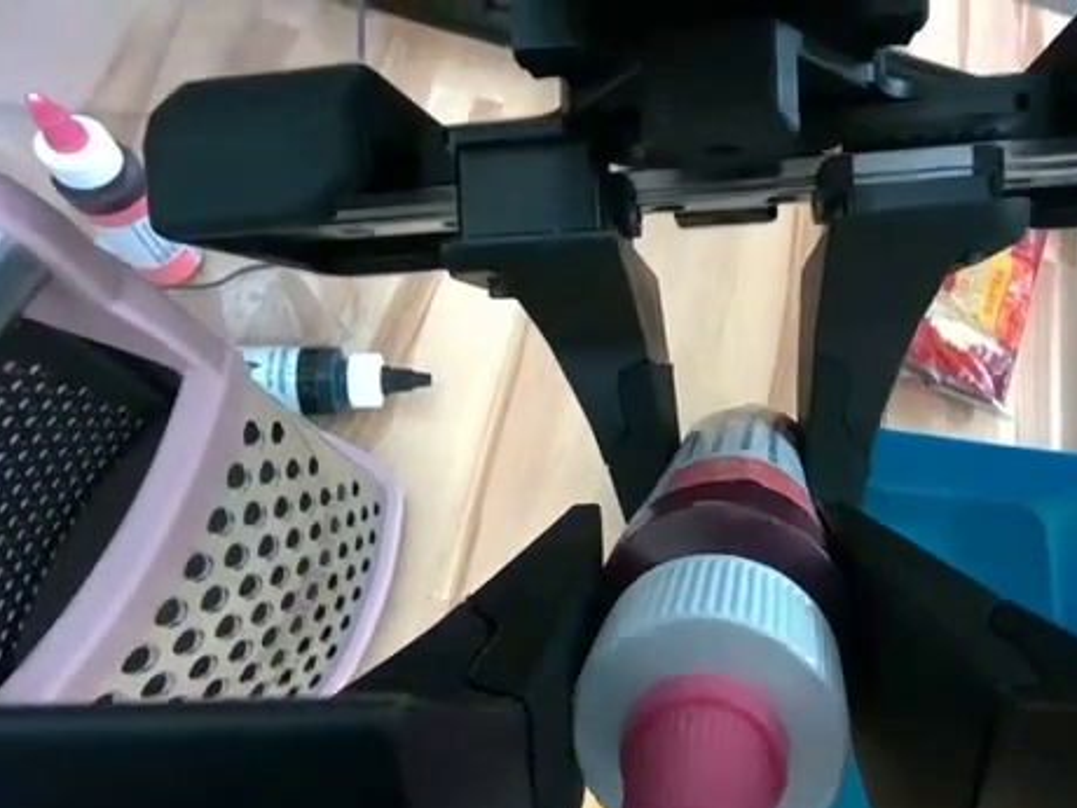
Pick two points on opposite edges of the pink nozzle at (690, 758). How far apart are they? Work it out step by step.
Actual span ≈ 1.5 cm
Endpoints: (621, 758), (785, 758)
Apparent span = 785 − 621 = 164 px
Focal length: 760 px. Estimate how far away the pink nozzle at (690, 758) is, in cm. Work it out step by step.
Depth = focal length × actual span ÷ apparent span = 760 × 1.5 ÷ 164 = 7.0 cm
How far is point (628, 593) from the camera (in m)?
0.079
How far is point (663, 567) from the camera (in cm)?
7.9
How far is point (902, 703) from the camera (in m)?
0.075
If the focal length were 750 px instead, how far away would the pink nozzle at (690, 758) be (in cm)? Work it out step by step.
Depth = focal length × actual span ÷ apparent span = 750 × 1.5 ÷ 164 = 6.9 cm
